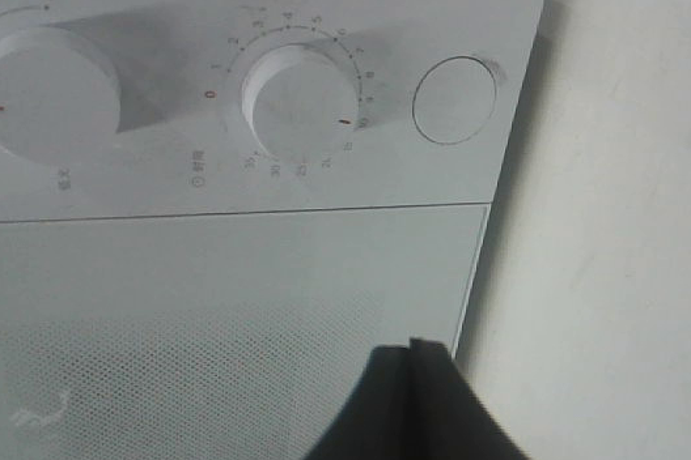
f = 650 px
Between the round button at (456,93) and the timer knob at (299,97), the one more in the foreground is the timer knob.
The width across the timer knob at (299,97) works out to 0.039 m.
